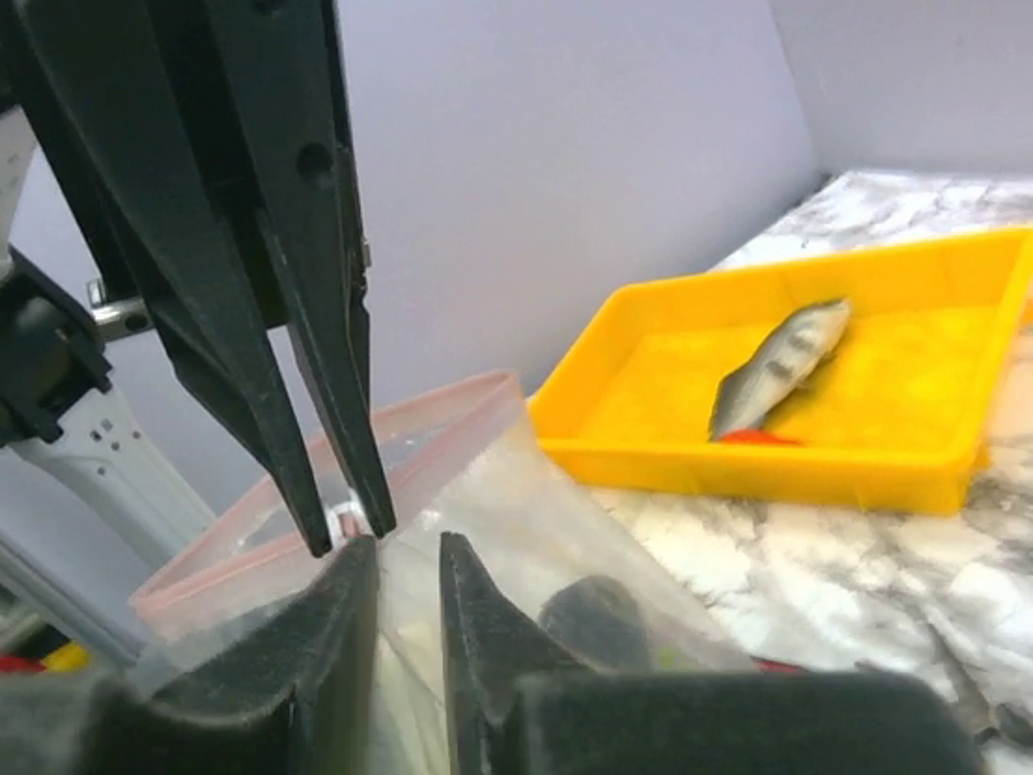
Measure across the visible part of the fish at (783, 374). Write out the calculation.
Actual span ≈ 4.6 cm
Opposite edges: (758, 350), (797, 387)
Span in pixels = √((797 - 758)² + (387 - 350)²) = 54 px
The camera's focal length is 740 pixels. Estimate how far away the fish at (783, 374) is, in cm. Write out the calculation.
Depth = focal length · actual span / span in pixels = 740 · 4.6 / 54 = 63.0 cm
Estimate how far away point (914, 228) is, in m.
0.695
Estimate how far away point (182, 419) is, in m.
0.807
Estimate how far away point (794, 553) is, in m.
0.503
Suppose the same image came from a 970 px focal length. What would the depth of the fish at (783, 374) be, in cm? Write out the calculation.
Depth = focal length · actual span / span in pixels = 970 · 4.6 / 54 = 82.6 cm
